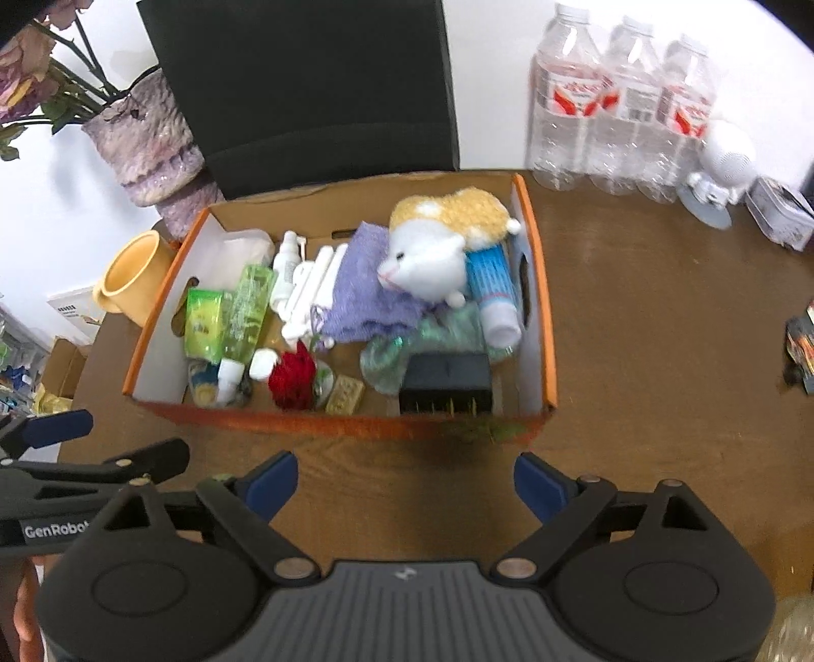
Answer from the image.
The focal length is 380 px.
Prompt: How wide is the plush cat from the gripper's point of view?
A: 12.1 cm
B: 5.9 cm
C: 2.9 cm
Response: B

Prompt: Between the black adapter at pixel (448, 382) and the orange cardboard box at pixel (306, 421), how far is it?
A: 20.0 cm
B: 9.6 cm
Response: B

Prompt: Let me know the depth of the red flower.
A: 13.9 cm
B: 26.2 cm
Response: B

